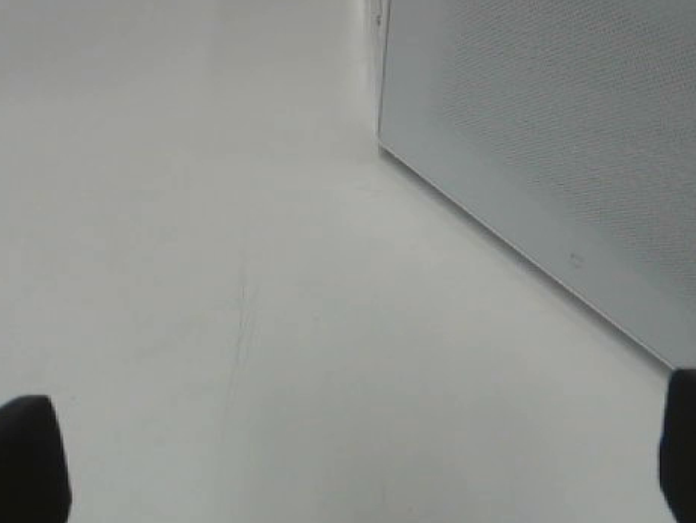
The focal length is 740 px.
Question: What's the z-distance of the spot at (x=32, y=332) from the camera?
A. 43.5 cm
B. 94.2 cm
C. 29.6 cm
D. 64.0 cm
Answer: A.

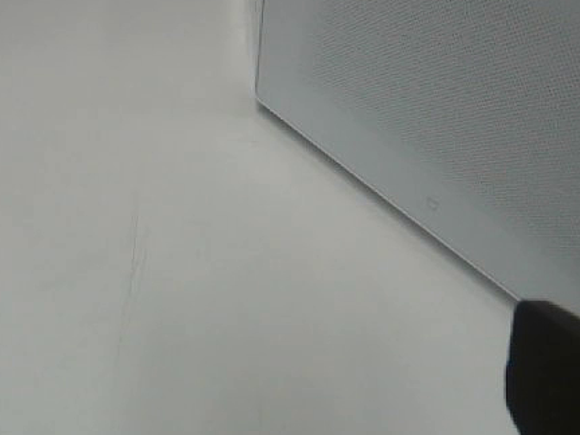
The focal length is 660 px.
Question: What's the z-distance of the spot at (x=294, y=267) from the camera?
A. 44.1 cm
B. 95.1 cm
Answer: A.

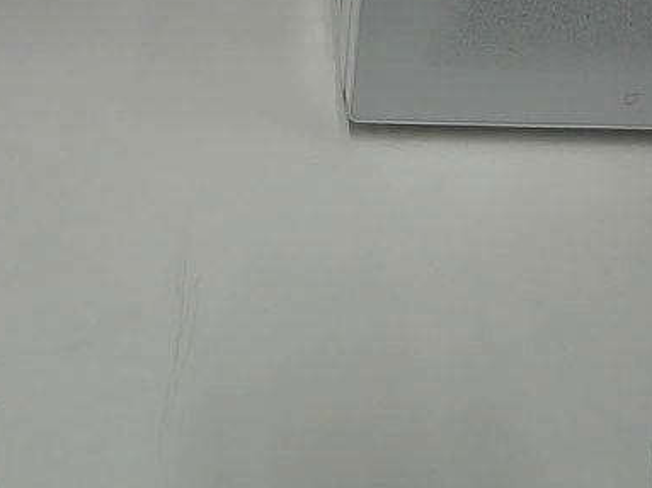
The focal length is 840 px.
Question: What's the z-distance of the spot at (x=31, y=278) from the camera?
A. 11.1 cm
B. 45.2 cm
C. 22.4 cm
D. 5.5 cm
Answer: B.

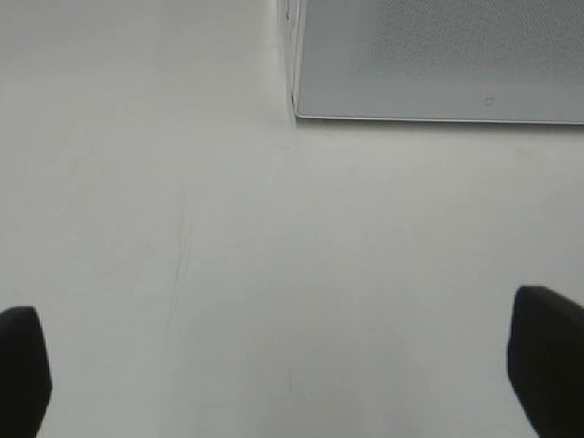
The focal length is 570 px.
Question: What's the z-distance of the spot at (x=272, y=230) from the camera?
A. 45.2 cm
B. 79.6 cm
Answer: A.

